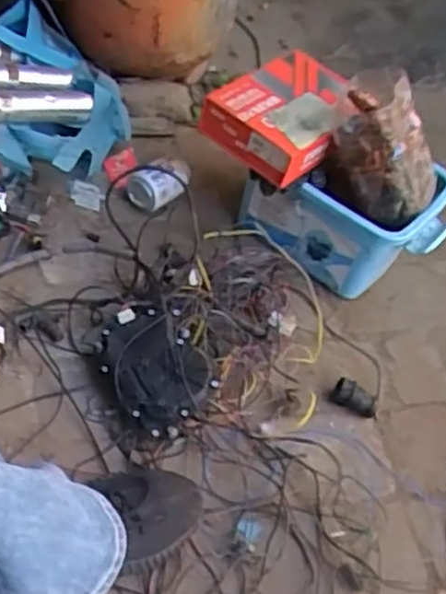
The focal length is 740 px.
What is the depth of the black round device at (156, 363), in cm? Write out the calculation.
Edges: (108, 320), (189, 417)
Real size ~ 15.7 cm
Apparent size = sqrt((189 - 108)**2 + (417 - 320)**2) = 126 px
Distance from the camera = focal length * real size / apparent size = 740 * 15.7 / 126 = 92.2 cm
